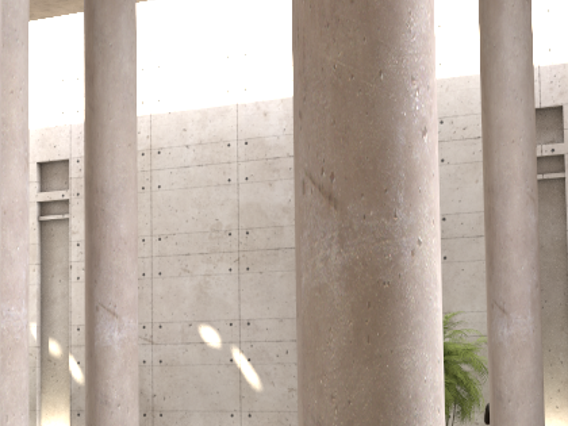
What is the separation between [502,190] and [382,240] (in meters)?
12.2

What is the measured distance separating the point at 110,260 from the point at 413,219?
37.8 ft

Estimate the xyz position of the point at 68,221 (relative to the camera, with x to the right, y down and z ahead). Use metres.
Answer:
(-5.46, 0.20, 30.15)

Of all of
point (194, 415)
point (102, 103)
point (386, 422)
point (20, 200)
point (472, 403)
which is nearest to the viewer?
point (386, 422)

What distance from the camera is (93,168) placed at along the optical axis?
17.7 metres

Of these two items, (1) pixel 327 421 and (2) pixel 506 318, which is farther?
(2) pixel 506 318

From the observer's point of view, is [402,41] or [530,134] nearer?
[402,41]

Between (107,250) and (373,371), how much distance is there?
11645 millimetres

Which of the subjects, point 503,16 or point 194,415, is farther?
point 194,415

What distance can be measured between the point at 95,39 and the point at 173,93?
36.8 ft

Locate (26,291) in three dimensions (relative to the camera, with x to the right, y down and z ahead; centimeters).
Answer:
(-312, 95, 1432)

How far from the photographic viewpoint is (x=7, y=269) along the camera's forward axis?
1410 centimetres

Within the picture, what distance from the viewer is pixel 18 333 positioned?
14100 millimetres

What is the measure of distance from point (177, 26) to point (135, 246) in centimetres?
1258

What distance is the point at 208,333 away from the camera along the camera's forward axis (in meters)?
28.0

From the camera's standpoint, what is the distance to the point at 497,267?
18.1 metres

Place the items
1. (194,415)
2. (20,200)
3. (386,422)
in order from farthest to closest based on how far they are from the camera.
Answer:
(194,415)
(20,200)
(386,422)

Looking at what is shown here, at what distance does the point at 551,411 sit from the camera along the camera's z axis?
81.7 ft

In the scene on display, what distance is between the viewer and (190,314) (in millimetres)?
28249

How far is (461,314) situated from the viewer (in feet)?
84.3

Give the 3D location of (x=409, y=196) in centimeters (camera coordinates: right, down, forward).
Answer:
(66, -8, 640)

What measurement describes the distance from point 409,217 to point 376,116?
0.55 m

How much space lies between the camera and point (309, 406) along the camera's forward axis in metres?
6.38
